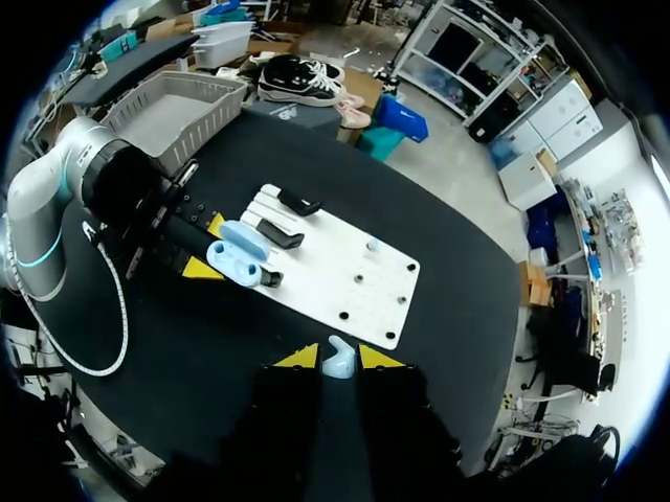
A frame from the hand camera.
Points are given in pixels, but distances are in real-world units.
line length the spot at pixel (223,126) to the spot at pixel (469,206):
1.94 meters
line length the spot at pixel (372,99) to the spot at pixel (499,407):
1.33 meters
line length the spot at pixel (306,334) to the spot at pixel (181,359):
0.19 meters
shallower of the spot at pixel (181,359) and the spot at pixel (243,172):
The spot at pixel (181,359)
